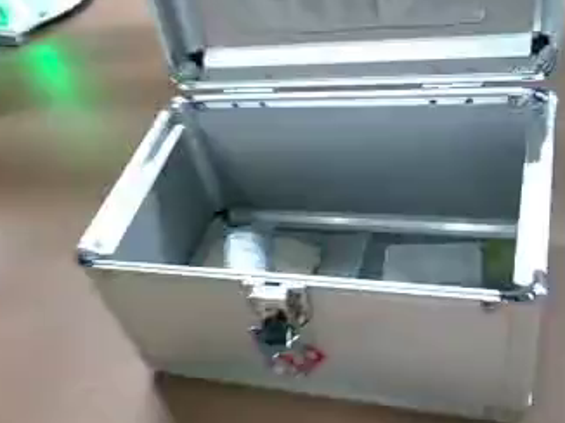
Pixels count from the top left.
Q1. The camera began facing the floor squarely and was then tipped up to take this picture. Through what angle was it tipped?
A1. About 48°.

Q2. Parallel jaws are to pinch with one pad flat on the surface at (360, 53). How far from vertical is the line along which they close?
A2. About 28°.

